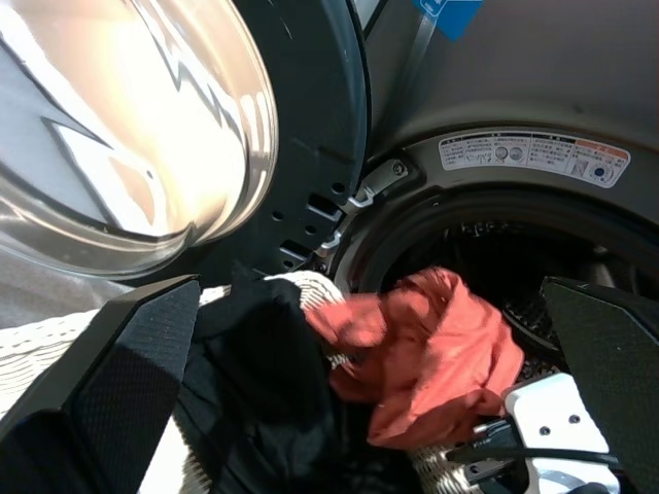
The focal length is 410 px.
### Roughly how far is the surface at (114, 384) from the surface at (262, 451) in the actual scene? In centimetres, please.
23.5cm

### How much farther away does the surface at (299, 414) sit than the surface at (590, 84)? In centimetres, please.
7.6cm

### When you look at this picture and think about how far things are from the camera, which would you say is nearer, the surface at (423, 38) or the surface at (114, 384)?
the surface at (114, 384)

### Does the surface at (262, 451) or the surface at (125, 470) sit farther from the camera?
the surface at (262, 451)

